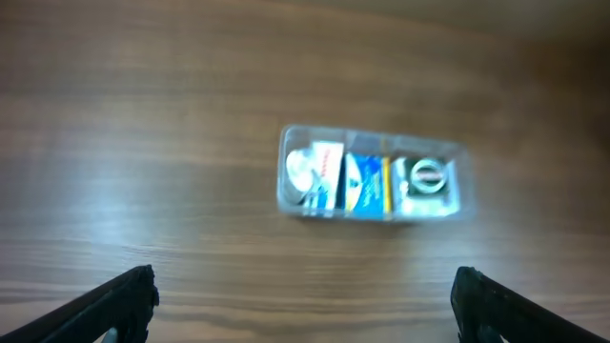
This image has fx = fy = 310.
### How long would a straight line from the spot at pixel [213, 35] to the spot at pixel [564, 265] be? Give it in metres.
0.82 m

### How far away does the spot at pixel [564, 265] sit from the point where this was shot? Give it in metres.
0.60 m

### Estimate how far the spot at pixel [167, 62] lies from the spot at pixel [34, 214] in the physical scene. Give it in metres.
0.33 m

